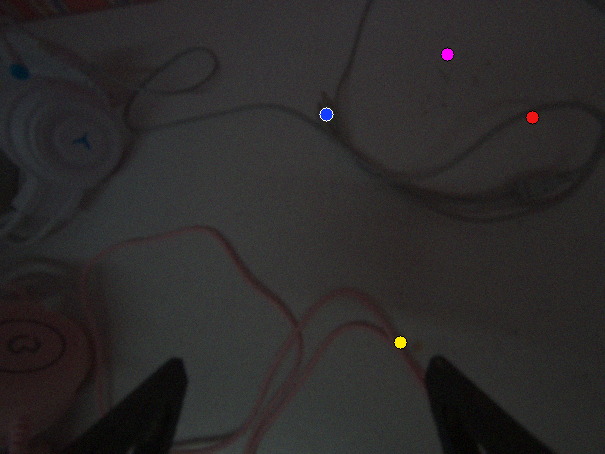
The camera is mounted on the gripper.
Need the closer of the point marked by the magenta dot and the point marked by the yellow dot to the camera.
The point marked by the yellow dot
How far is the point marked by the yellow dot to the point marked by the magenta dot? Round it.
About 10 in
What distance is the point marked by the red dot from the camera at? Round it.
About 8 in
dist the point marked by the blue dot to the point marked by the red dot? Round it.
About 7 in
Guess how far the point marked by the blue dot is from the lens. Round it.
About 10 in
